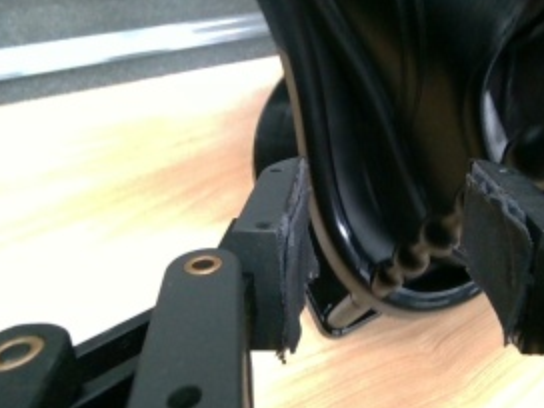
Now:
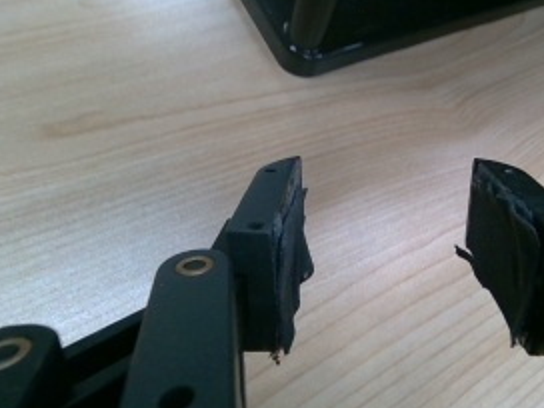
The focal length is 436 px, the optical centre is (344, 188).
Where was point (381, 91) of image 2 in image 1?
[383, 343]
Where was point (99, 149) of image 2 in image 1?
hidden
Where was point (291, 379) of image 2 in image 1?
out of view
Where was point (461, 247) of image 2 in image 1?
out of view
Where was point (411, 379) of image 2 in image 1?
out of view
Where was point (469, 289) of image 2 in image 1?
out of view
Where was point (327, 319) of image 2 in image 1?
out of view
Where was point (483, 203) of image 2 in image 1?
on the gripper
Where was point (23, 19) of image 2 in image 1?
hidden
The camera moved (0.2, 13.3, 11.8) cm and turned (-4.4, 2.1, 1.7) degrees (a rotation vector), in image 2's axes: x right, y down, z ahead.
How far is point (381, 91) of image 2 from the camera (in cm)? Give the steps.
In image 1: (383, 343)
Lens distortion: small
With the camera's turn undone = (383, 343) rotated by (4.4, -2.1, -1.7) degrees = (370, 305)
Shift in y = 305 − 91 = 214 px
Pixels from centre = 305 − 188 = 117 px
Depth = (focal length × move down − pixels from centre × move ahead) ÷ shift = (436 × 13.3 − 117 × 11.8) ÷ 214 = (5798.8 − 1380.6) ÷ 214 = 4418.2 ÷ 214 = 20.6 cm
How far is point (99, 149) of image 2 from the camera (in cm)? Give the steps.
In image 1: hidden, so can't triangulate
Depth by eye ≈ 15.7 cm
